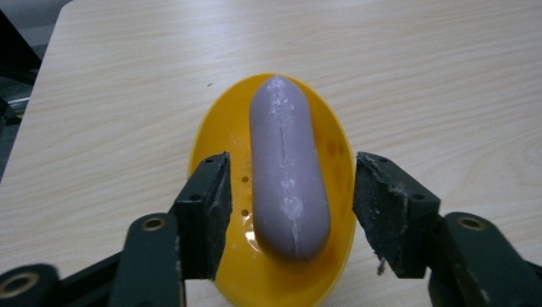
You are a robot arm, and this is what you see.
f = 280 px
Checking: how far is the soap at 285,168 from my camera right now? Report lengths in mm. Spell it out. one hundred nineteen millimetres
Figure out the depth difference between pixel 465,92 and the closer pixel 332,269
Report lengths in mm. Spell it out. one hundred sixteen millimetres
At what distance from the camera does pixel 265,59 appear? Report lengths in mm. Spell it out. two hundred fifty-nine millimetres
